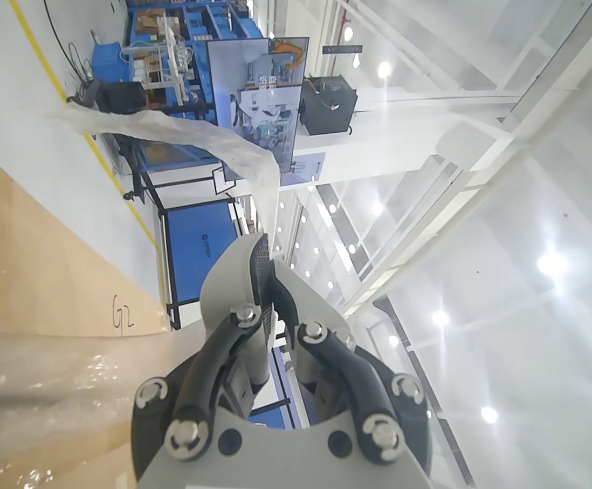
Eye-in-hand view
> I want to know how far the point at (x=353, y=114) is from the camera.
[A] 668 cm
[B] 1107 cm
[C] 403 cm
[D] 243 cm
[C] 403 cm
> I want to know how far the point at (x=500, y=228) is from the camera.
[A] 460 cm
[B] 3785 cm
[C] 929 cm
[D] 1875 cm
[A] 460 cm
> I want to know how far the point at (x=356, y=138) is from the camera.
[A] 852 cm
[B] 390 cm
[B] 390 cm
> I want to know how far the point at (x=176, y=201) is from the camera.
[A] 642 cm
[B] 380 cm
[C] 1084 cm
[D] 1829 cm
[B] 380 cm
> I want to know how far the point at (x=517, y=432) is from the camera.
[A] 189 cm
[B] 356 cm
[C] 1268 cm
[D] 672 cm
[B] 356 cm
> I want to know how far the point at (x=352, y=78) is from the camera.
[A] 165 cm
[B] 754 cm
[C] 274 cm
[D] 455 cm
[D] 455 cm
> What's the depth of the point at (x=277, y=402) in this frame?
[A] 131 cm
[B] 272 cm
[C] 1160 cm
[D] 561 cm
[B] 272 cm
